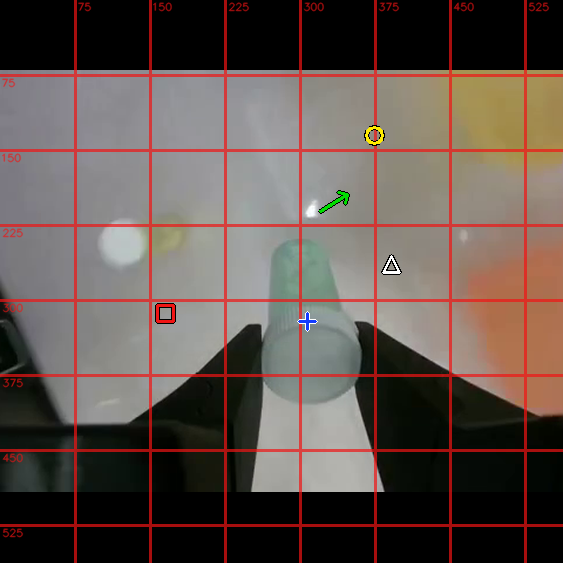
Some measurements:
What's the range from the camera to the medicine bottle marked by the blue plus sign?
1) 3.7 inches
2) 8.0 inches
1

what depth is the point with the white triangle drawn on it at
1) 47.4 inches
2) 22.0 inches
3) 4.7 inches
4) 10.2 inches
4

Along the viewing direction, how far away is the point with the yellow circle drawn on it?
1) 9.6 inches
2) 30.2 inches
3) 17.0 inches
1

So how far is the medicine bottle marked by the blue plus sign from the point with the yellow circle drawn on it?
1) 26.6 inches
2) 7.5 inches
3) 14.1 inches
2

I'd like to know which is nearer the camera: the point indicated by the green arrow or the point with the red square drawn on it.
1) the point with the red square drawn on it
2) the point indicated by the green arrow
2

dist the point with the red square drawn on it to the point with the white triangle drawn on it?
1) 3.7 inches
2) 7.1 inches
2

